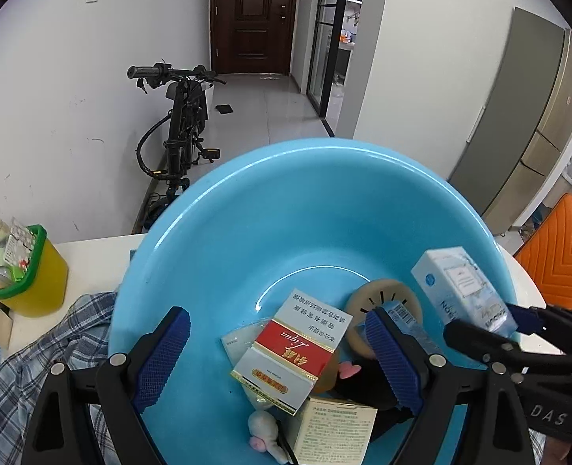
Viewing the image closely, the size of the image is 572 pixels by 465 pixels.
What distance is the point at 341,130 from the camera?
4.987 feet

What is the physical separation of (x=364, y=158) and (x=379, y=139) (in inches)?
56.51

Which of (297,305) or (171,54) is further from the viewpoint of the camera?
(171,54)

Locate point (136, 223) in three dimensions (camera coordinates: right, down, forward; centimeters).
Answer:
(-84.7, -6.0, 119.7)

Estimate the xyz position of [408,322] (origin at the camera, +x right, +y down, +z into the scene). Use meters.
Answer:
(0.105, 0.075, 0.177)

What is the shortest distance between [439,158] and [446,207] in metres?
1.774

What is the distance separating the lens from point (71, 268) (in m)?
0.254

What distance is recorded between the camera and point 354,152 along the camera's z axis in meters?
0.174

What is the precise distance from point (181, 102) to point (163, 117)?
42.06 inches

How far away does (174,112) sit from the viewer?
70.2 centimetres

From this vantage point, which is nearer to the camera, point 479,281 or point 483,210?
point 479,281

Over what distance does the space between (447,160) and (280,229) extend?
1.913m

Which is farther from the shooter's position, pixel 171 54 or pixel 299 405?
pixel 171 54

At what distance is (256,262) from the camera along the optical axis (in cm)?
20.4

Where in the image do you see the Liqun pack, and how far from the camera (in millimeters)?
(294, 351), 161 millimeters

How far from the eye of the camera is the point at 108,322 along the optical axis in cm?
19.9

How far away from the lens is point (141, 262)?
0.366ft

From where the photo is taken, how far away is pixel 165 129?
1.577 meters
